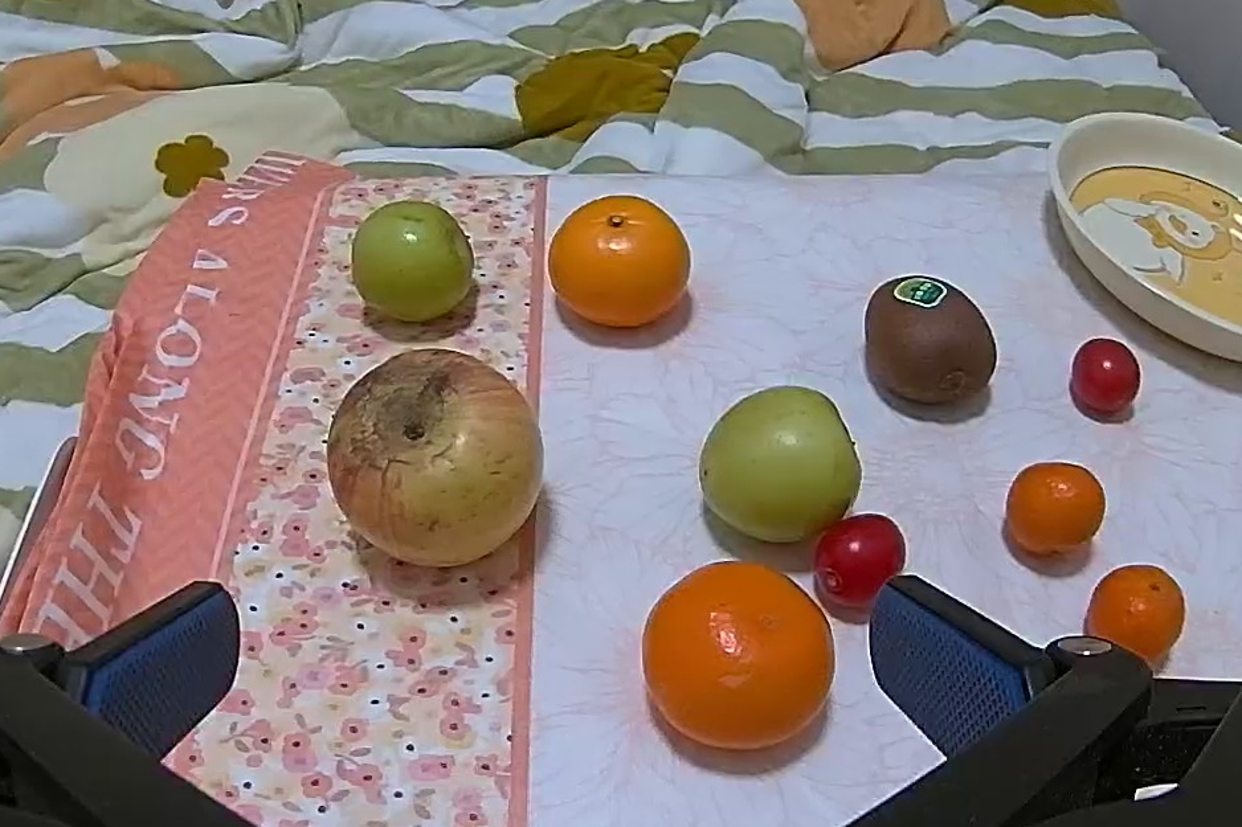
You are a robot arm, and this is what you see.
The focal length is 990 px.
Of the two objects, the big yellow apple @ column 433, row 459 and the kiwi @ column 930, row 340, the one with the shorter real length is the kiwi.
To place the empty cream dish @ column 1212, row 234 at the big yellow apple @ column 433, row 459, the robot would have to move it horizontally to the left in the image.
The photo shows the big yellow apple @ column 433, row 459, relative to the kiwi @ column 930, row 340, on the left.
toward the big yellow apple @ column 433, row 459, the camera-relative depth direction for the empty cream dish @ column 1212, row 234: closer
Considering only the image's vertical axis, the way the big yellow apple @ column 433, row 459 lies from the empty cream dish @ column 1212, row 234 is down.
